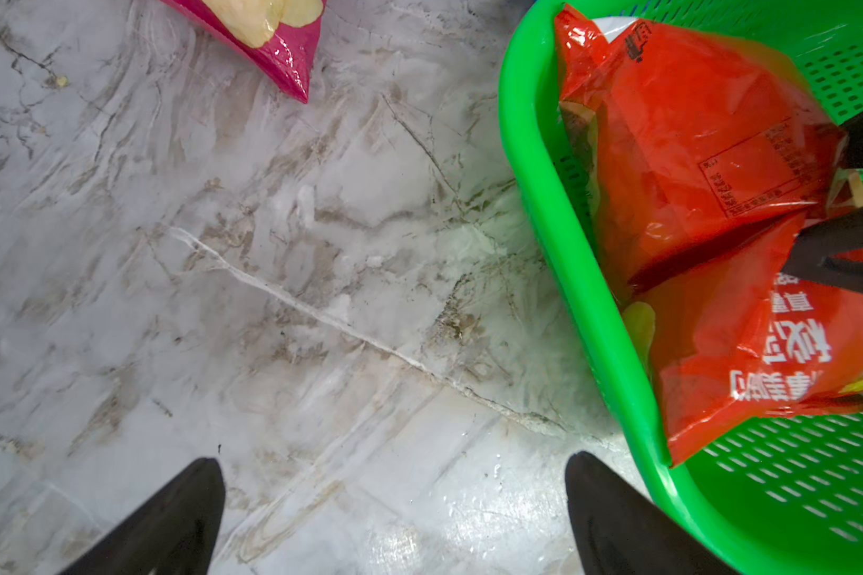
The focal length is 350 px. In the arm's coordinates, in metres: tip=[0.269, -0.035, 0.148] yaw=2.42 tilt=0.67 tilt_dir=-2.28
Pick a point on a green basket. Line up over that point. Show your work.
Green basket: pixel (791, 494)
Going straight down, the gripper lands at: (396, 400)
Error right in the image ~ 0.184 m
Error up in the image ~ -0.032 m
Image right, in the arm's axes = (cos(yaw), sin(yaw)) = (cos(2.42), sin(2.42)) = (-0.751, 0.661)
Image up, in the arm's axes = (-sin(yaw), cos(yaw)) = (-0.661, -0.751)
Move = error right * image right + error up * image up = 0.184 * (-0.751, 0.661) + (-0.032) * (-0.661, -0.751) = (-0.117, 0.146) m
Goal = tip + move = (0.269, -0.035) + (-0.117, 0.146) = (0.152, 0.111) m
Length of the move = sqrt((-0.117)**2 + 0.146**2) = 0.187 m
Lined up before the move (within 0.02 m)? 0.187 >= 0.02, so no
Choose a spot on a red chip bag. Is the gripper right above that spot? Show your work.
Red chip bag: pixel (696, 121)
Going straight down, the gripper lands at: (396, 400)
Error right in the image ~ 0.131 m
Error up in the image ~ 0.119 m
Image right, in the arm's axes = (cos(yaw), sin(yaw)) = (cos(2.42), sin(2.42)) = (-0.751, 0.661)
Image up, in the arm's axes = (-sin(yaw), cos(yaw)) = (-0.661, -0.751)
Move = error right * image right + error up * image up = 0.131 * (-0.751, 0.661) + 0.119 * (-0.661, -0.751) = (-0.177, -0.003) m
Goal = tip + move = (0.269, -0.035) + (-0.177, -0.003) = (0.092, -0.038) m
Length of the move = sqrt((-0.177)**2 + (-0.003)**2) = 0.177 m
Lined up (within 0.02 m)? 0.177 >= 0.02, so no
